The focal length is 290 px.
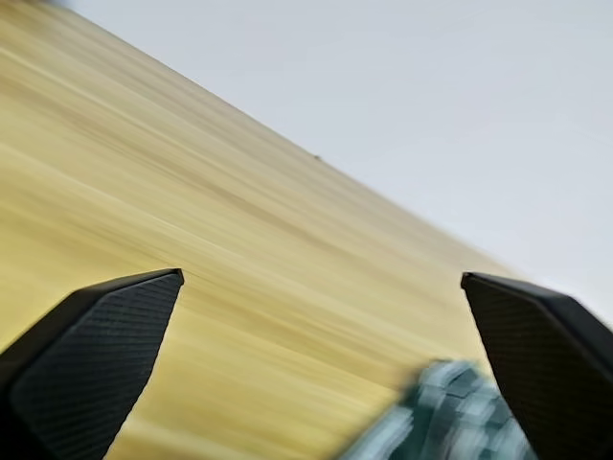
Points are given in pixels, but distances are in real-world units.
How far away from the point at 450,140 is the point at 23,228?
0.73 metres

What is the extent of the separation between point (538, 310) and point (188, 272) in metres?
0.22

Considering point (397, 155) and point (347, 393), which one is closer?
point (347, 393)

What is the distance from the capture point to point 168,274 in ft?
0.30

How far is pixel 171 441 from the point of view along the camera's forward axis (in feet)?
0.47

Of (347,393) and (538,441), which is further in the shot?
(347,393)

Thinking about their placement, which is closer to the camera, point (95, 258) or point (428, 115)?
point (95, 258)

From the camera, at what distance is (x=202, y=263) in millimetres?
245

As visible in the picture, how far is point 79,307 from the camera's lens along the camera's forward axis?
59mm

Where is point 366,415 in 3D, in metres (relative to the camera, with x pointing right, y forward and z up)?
(0.041, 0.218, -0.124)

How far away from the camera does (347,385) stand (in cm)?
23.0

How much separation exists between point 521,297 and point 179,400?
168mm

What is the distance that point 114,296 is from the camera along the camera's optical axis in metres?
0.07

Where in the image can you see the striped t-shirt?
[451,413]

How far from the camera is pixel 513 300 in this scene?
6.9cm

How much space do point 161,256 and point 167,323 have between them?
6.09 inches

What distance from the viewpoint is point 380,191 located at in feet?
2.36

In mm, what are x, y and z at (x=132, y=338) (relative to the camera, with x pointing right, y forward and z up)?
(-45, 73, -22)
